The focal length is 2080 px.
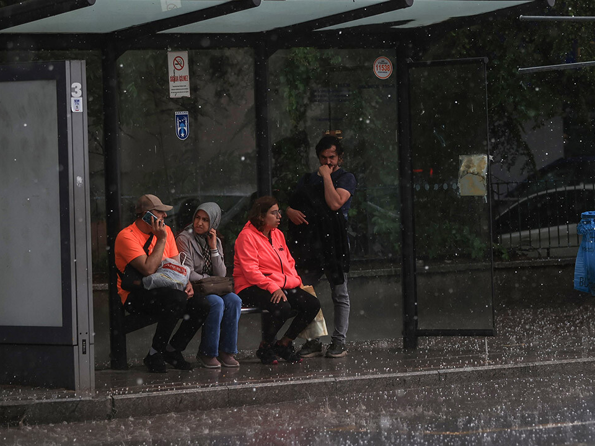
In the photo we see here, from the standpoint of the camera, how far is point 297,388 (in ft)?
51.9

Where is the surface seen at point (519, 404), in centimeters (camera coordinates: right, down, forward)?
(158, 129, 1478)

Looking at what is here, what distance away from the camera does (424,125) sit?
19.8m

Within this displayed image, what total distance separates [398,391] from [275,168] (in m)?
4.34

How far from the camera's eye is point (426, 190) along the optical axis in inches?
782

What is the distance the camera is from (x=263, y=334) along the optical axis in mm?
18517

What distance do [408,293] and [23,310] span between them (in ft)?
17.0

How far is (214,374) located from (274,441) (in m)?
4.29

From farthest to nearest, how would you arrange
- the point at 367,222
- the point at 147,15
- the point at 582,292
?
1. the point at 582,292
2. the point at 367,222
3. the point at 147,15

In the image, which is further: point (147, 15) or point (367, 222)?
point (367, 222)

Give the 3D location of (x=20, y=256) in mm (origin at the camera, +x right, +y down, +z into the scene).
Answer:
(-2110, 253, 15859)

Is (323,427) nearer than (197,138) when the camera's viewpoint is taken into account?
Yes

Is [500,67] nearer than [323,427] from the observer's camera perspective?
No

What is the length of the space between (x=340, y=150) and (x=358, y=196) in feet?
4.16

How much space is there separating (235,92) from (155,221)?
2.74 meters

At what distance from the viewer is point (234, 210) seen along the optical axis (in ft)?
64.5

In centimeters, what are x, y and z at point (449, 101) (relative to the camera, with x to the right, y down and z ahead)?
(142, -113, 1942)

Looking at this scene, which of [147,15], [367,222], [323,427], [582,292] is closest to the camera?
[323,427]

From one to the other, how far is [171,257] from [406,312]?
131 inches

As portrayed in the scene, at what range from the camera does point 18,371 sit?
52.0 feet

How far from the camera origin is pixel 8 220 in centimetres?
1593

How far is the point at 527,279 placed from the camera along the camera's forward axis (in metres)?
27.3

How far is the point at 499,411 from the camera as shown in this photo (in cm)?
1424
